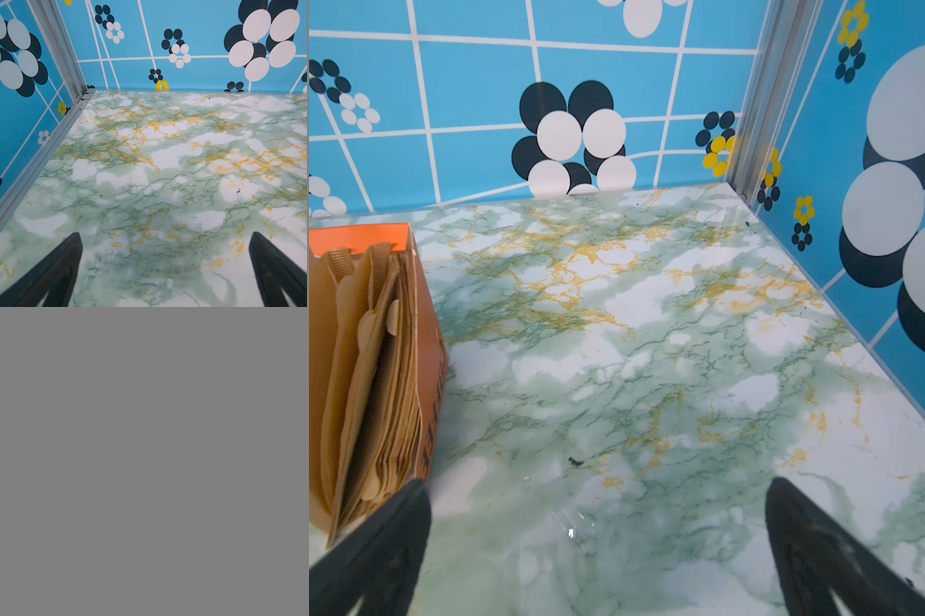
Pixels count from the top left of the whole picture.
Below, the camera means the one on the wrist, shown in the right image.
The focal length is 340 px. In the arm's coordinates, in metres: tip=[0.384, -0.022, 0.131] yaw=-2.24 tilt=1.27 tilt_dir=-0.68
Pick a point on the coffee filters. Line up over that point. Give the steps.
Coffee filters: pixel (374, 374)
Where the gripper would land: (592, 582)
Gap right in the picture ≈ -0.114 m
Gap up in the picture ≈ 0.072 m
Picture right, in the arm's axes = (cos(yaw), sin(yaw)) = (cos(-2.24), sin(-2.24)) = (-0.620, -0.784)
Picture up, in the arm's axes = (-sin(yaw), cos(yaw)) = (0.784, -0.620)
Move = gap right × picture right + gap up × picture up = -0.114 × (-0.620, -0.784) + 0.072 × (0.784, -0.620) = (0.127, 0.045) m
Goal = tip + move = (0.384, -0.022) + (0.127, 0.045) = (0.511, 0.023) m
Distance to move = √(0.127² + 0.045²) = 0.135 m
Lined up before moving (within 0.02 m)? 0.135 ≥ 0.02, so no
